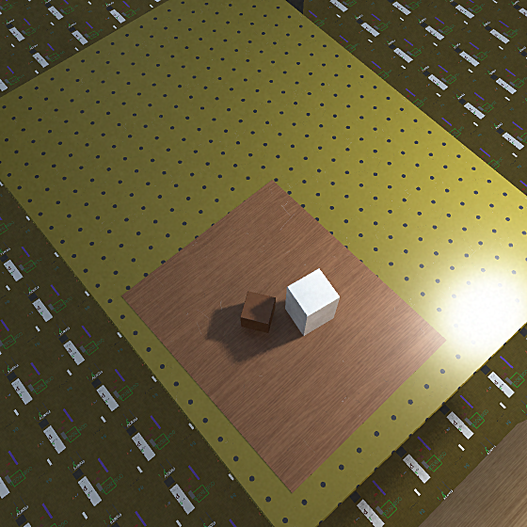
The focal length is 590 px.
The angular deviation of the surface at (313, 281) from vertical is 90°.
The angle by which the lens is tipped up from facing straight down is 25°.
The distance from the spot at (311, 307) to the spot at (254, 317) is 10 cm.
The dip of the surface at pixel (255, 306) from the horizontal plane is 0°.
